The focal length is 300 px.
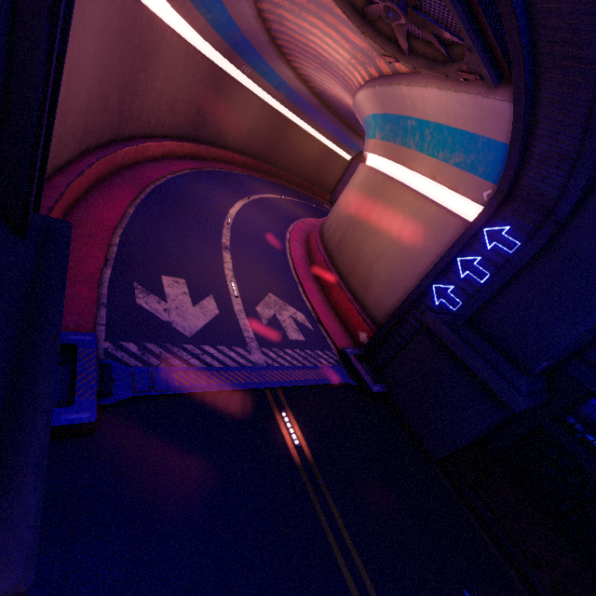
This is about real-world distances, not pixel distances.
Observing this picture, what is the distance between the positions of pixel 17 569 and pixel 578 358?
53.6 ft

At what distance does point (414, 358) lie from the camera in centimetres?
1260

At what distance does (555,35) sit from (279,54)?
2587cm

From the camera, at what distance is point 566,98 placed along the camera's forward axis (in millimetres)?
7680

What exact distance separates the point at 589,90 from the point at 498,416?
979cm

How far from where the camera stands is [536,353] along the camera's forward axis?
32.6ft

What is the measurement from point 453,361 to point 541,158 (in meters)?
7.37

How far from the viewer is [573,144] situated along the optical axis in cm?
839

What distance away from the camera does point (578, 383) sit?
1176cm

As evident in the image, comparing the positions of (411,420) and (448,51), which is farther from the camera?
(411,420)

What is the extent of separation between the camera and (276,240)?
22.4 meters

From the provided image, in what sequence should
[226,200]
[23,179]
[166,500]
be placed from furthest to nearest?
1. [226,200]
2. [166,500]
3. [23,179]

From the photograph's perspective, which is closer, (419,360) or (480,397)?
(480,397)

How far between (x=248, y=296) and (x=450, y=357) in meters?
8.87

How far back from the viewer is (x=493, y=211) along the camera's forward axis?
11273 mm

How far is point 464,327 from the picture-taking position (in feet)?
38.0

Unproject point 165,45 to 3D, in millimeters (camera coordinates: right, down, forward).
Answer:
(-7612, -14503, 17094)

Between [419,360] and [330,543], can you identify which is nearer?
[330,543]

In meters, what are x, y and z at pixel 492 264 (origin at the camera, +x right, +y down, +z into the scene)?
(7.35, -1.25, 11.27)

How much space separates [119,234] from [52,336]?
1104 cm

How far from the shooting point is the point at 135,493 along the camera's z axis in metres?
5.83

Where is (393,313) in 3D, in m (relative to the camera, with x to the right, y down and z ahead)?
(4.43, 0.71, 13.83)

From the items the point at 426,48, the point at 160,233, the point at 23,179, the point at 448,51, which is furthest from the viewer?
the point at 160,233
